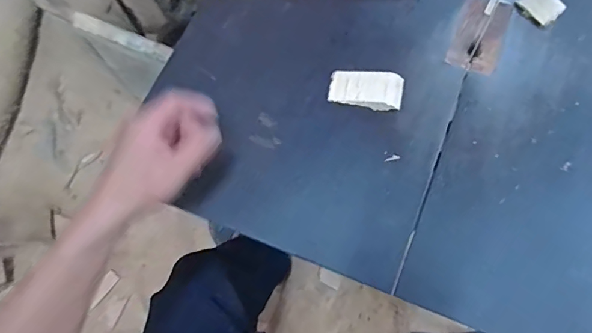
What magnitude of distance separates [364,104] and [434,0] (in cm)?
17.3

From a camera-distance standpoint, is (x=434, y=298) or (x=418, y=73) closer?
(x=434, y=298)

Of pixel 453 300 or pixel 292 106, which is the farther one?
pixel 292 106

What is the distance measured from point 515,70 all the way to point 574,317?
0.28m

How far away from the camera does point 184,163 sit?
415 millimetres

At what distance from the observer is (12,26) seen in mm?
1384

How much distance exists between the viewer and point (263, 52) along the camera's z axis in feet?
1.82

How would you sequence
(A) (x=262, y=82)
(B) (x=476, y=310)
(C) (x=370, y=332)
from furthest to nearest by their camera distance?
(C) (x=370, y=332) > (A) (x=262, y=82) > (B) (x=476, y=310)

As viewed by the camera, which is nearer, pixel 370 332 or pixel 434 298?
pixel 434 298

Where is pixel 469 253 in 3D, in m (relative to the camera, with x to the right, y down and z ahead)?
(0.181, 0.090, 0.457)

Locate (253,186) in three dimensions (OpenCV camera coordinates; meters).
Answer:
(-0.046, 0.022, 0.503)

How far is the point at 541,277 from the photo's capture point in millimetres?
438

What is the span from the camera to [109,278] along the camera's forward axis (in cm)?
118.5

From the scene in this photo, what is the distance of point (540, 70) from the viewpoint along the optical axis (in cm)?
51.5

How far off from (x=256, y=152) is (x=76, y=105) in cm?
108.5

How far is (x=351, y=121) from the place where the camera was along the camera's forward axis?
51.7cm

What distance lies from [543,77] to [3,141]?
4.501 ft

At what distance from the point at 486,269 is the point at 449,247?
42 mm

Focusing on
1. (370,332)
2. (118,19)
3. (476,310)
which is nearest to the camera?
(476,310)

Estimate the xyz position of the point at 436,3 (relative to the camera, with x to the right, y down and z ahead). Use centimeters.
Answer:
(17.9, -20.5, 55.6)

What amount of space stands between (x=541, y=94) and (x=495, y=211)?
0.15 metres

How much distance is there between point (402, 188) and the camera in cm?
48.6

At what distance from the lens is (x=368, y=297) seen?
1105 mm
